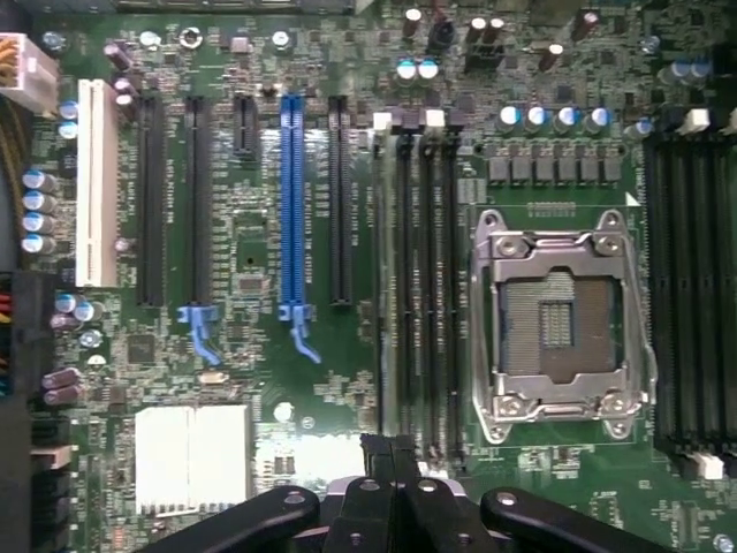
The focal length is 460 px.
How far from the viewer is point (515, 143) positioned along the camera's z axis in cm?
20.5

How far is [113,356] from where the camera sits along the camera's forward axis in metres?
0.20

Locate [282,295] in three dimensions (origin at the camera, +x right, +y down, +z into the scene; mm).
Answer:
(-36, 6, 192)

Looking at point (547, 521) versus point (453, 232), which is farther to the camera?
point (453, 232)

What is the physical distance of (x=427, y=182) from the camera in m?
0.20

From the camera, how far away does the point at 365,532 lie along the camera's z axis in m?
0.08

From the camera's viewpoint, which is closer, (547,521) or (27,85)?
(547,521)

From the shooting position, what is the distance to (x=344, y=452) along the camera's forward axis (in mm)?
196

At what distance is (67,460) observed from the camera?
19.1cm

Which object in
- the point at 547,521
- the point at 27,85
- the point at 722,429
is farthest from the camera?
the point at 722,429

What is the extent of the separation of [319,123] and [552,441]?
17.5 centimetres

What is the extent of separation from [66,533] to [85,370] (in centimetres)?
6.9

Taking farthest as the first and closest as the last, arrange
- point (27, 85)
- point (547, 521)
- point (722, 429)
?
point (722, 429) → point (27, 85) → point (547, 521)

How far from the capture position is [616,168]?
20.2 cm

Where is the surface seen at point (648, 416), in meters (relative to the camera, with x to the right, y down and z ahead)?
(0.126, 0.060, 0.201)

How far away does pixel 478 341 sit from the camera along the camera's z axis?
0.20 meters

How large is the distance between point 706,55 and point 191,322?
266 mm

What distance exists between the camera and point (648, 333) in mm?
202

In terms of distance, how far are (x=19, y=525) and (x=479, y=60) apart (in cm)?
26.1

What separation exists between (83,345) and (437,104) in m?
0.19

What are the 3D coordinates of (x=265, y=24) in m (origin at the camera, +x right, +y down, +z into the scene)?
(-0.046, -0.116, 0.204)

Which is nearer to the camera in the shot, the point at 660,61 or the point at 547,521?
the point at 547,521

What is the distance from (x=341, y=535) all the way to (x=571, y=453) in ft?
0.51
